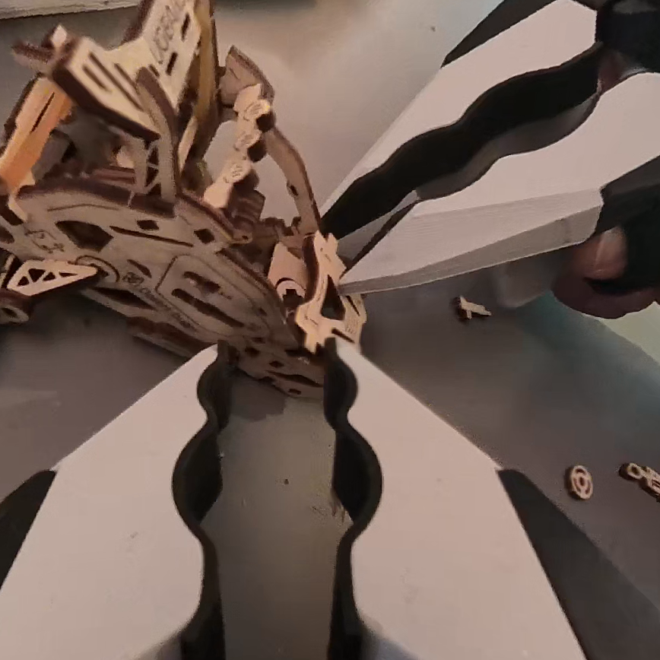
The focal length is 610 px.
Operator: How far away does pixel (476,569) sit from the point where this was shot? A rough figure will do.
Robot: 8cm
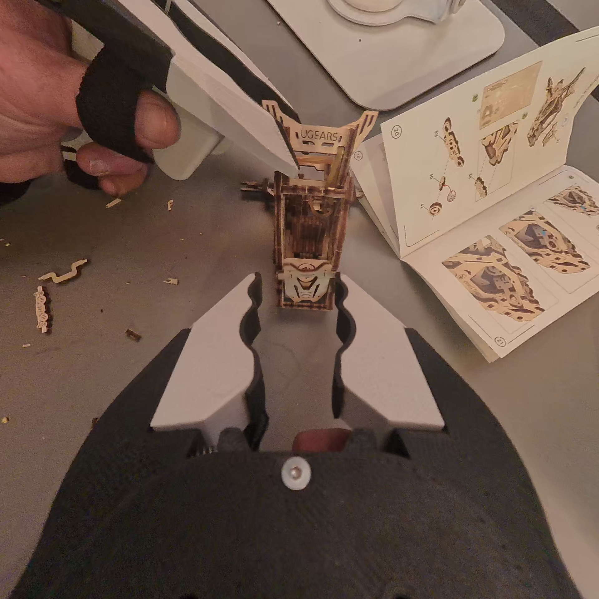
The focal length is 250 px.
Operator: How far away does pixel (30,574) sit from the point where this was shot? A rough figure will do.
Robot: 4cm
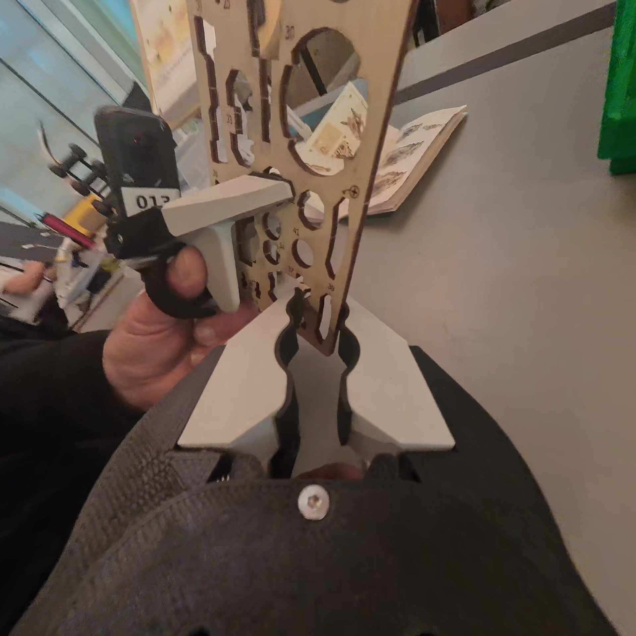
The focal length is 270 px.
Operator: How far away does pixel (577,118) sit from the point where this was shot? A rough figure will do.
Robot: 22cm
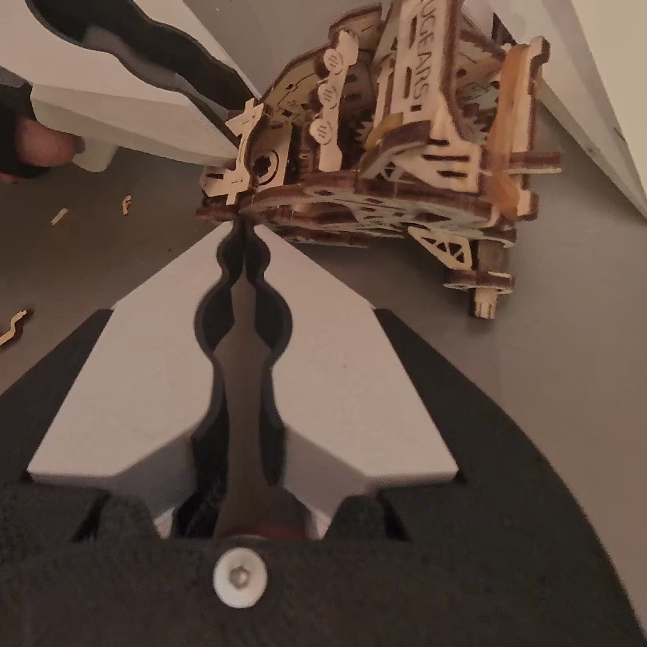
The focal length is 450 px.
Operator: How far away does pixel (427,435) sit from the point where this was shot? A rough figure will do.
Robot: 8cm
